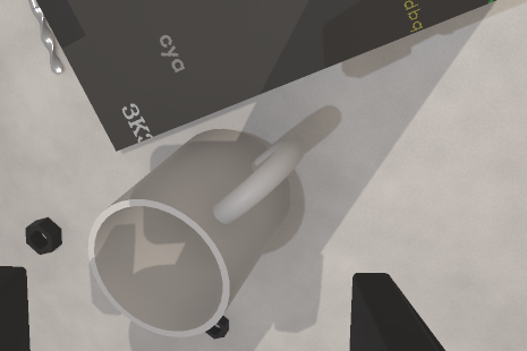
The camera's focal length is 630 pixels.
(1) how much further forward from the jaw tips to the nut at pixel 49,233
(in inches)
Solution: roughly 9.8 in
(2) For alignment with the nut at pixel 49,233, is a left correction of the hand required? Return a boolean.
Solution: true
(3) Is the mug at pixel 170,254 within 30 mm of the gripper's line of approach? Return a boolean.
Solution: false
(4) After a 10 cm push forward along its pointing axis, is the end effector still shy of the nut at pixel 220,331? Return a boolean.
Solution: true
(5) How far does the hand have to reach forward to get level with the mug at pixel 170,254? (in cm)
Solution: roughly 18.7 cm
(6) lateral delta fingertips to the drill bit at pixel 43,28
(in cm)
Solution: left by 9.5 cm
